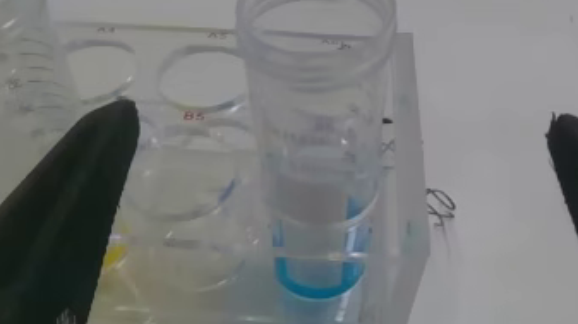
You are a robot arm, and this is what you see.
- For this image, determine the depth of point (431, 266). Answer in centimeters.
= 20.7
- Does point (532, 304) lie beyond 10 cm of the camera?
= Yes
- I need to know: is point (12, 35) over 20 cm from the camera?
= No
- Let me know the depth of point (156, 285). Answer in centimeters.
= 19.8
